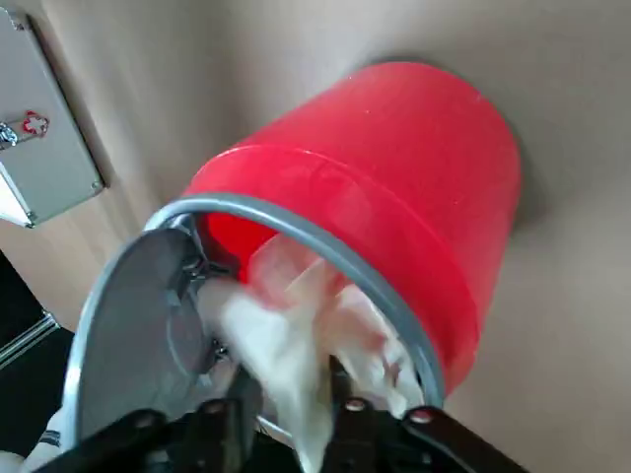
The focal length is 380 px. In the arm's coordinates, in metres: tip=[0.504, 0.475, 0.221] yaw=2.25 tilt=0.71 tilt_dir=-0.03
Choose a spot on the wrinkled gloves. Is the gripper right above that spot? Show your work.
Wrinkled gloves: pixel (285, 335)
Going straight down, the gripper lands at: (295, 371)
Gap right in the picture ≈ -0.006 m
Gap up in the picture ≈ 0.016 m
Picture right, in the arm's axes = (cos(yaw), sin(yaw)) = (cos(2.25), sin(2.25)) = (-0.628, 0.778)
Picture up, in the arm's axes = (-sin(yaw), cos(yaw)) = (-0.778, -0.628)
Move = gap right · picture right + gap up · picture up = -0.006 · (-0.628, 0.778) + 0.016 · (-0.778, -0.628) = (-0.009, -0.015) m
New position = tip + move = (0.504, 0.475) + (-0.009, -0.015) = (0.495, 0.460) m
Length of the move = √((-0.009)² + (-0.015)²) = 0.017 m
Lined up (within 0.02 m)? 0.017 < 0.02, so yes
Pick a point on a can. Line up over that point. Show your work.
Can: pixel (413, 177)
Going straight down, the gripper lands at: (295, 371)
Gap right in the picture ≈ 0.018 m
Gap up in the picture ≈ 0.060 m
Picture right, in the arm's axes = (cos(yaw), sin(yaw)) = (cos(2.25), sin(2.25)) = (-0.628, 0.778)
Picture up, in the arm's axes = (-sin(yaw), cos(yaw)) = (-0.778, -0.628)
Move = gap right · picture right + gap up · picture up = 0.018 · (-0.628, 0.778) + 0.060 · (-0.778, -0.628) = (-0.058, -0.024) m
New position = tip + move = (0.504, 0.475) + (-0.058, -0.024) = (0.446, 0.451) m
Length of the move = √((-0.058)² + (-0.024)²) = 0.063 m
Lined up before moving (within 0.02 m)? 0.063 ≥ 0.02, so no
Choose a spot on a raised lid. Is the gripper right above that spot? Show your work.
Raised lid: pixel (128, 335)
Going straight down, the gripper lands at: (295, 371)
Gap right in the picture ≈ -0.056 m
Gap up in the picture ≈ 0.021 m
Picture right, in the arm's axes = (cos(yaw), sin(yaw)) = (cos(2.25), sin(2.25)) = (-0.628, 0.778)
Picture up, in the arm's axes = (-sin(yaw), cos(yaw)) = (-0.778, -0.628)
Move = gap right · picture right + gap up · picture up = -0.056 · (-0.628, 0.778) + 0.021 · (-0.778, -0.628) = (0.019, -0.057) m
New position = tip + move = (0.504, 0.475) + (0.019, -0.057) = (0.523, 0.418) m
Length of the move = √(0.019² + (-0.057)²) = 0.060 m
Lined up (within 0.02 m)? 0.060 ≥ 0.02, so no
